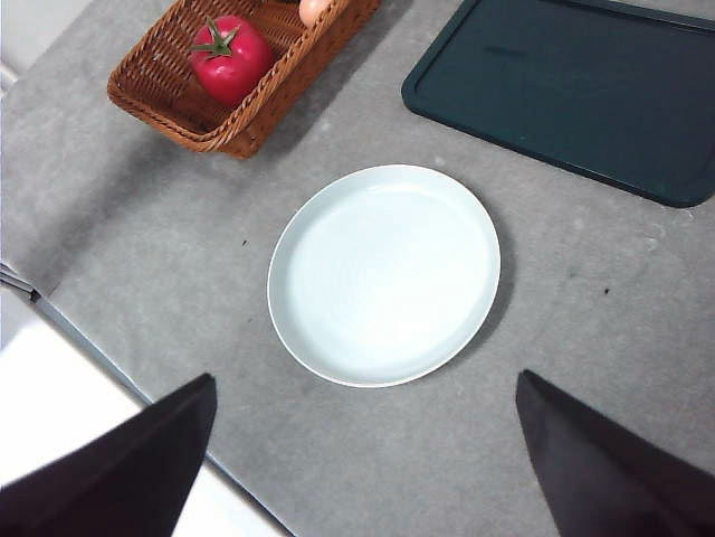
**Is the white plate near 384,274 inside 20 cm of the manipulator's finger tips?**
no

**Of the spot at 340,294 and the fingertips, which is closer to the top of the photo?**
the spot at 340,294

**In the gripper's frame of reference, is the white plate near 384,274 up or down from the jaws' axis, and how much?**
7.8 cm down

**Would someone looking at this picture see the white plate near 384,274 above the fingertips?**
yes

